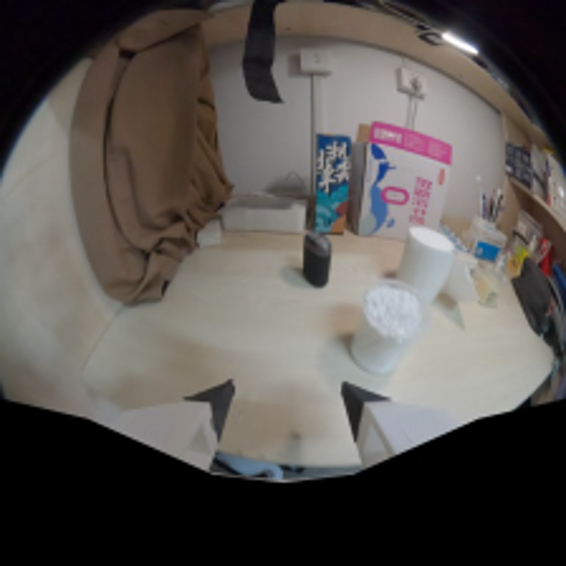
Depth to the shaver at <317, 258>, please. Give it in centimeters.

32.2 centimeters

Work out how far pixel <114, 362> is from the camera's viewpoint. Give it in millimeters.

229 millimeters

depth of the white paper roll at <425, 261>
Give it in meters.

0.272 meters

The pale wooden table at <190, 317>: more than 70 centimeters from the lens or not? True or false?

false

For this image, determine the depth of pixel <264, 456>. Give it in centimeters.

16.0 centimeters

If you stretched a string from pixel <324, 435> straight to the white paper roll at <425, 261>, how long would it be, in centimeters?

26.4 centimeters

